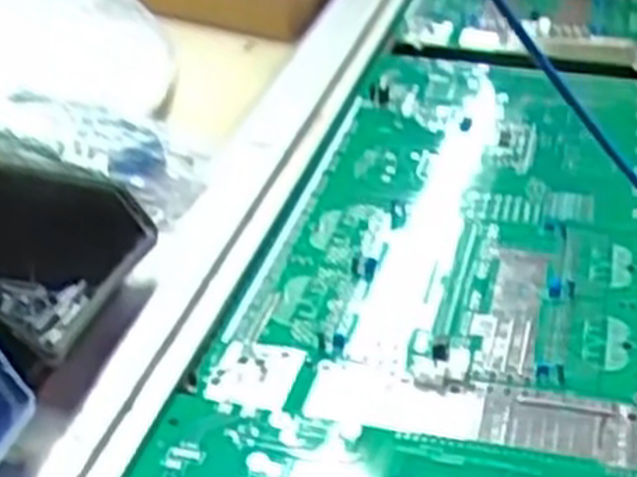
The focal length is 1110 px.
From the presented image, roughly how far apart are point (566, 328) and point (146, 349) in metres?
0.178

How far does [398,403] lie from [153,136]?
0.628ft

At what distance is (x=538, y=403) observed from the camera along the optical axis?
42.9 cm

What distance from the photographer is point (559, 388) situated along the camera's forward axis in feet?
1.422

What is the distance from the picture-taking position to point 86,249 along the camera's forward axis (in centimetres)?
49.0

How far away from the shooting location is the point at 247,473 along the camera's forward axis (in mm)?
395

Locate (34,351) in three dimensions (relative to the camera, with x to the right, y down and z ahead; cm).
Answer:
(-9.7, 3.9, 38.5)

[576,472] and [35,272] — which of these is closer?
[576,472]

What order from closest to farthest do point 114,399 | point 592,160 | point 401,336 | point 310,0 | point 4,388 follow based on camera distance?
point 4,388, point 114,399, point 401,336, point 592,160, point 310,0

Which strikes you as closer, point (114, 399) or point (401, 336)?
point (114, 399)

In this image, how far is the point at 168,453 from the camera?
0.405 metres

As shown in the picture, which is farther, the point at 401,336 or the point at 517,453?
the point at 401,336

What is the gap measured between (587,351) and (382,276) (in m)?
0.102

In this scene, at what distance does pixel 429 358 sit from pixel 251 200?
0.162 metres

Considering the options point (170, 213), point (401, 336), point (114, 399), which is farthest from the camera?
point (170, 213)

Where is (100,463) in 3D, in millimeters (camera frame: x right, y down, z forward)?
(-76, 79, 393)

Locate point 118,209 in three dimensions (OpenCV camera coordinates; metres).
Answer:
(-0.086, -0.013, 0.482)

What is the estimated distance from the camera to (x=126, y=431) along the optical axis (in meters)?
0.409

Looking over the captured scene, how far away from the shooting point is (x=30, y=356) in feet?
1.258

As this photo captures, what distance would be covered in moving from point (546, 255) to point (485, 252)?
0.030 meters

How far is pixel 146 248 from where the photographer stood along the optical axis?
474mm

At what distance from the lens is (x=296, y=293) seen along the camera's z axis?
50.1cm

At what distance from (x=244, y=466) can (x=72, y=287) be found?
0.437 ft
